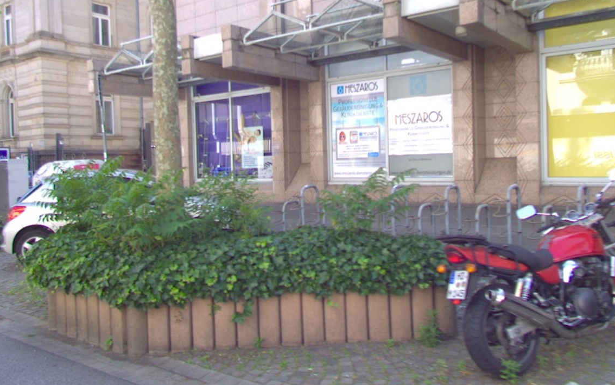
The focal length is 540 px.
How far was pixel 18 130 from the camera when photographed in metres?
27.1

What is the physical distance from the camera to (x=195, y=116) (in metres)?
17.6

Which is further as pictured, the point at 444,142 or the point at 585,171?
the point at 444,142

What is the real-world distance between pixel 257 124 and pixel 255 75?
2.62 m

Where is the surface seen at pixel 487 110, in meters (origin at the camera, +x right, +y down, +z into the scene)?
(4.09, -1.83, 12.31)

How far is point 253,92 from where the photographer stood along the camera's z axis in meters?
15.9

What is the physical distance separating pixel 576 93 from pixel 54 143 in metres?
23.0

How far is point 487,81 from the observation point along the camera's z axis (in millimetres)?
12332

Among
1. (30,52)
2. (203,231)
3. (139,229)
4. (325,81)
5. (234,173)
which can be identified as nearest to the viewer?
(203,231)

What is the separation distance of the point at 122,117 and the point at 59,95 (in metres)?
3.60

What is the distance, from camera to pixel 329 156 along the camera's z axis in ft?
47.3

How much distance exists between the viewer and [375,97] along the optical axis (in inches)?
531

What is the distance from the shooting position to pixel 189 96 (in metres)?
17.5

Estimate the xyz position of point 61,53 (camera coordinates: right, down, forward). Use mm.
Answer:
(-11998, -6589, 25982)

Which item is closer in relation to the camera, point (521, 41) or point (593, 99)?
point (521, 41)

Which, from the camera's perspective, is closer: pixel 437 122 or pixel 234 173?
pixel 234 173

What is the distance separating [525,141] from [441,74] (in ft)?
8.70

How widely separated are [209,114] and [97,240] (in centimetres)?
1251

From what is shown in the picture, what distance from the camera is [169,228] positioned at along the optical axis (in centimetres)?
543

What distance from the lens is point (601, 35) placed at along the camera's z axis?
10960mm

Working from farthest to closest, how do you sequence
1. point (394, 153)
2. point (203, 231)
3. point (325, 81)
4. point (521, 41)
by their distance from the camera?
1. point (325, 81)
2. point (394, 153)
3. point (521, 41)
4. point (203, 231)

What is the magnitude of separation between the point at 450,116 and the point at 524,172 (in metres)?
2.07

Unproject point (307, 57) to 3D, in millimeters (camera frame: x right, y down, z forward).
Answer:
(4, -3362, 13763)
